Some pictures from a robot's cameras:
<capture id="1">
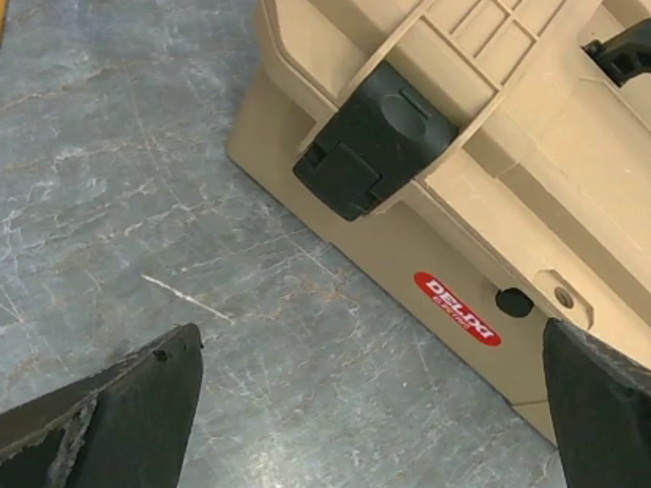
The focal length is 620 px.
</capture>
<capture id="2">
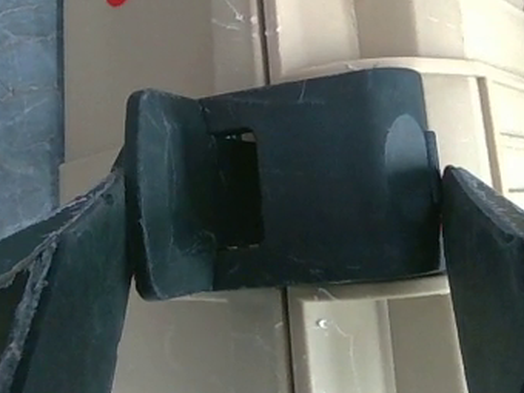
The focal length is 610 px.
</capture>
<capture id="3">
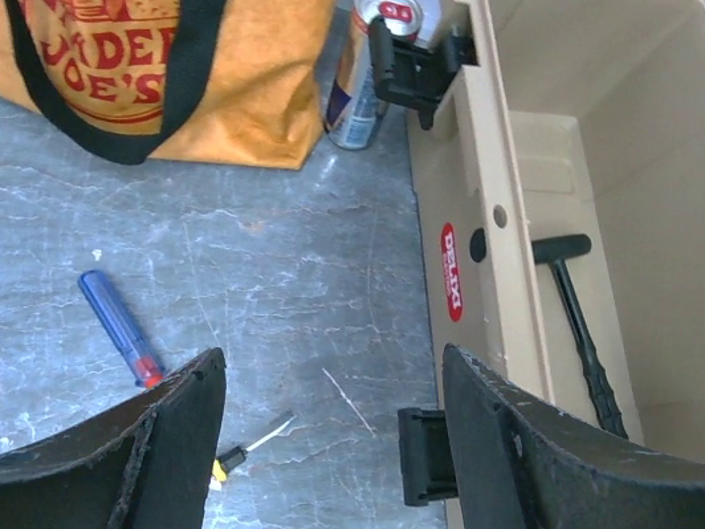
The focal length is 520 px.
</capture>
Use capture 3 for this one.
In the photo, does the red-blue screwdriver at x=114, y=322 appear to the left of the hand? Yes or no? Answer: yes
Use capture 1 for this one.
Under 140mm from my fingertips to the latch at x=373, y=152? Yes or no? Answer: no
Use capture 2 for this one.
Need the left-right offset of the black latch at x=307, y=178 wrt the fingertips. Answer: Looks like 4mm to the right.
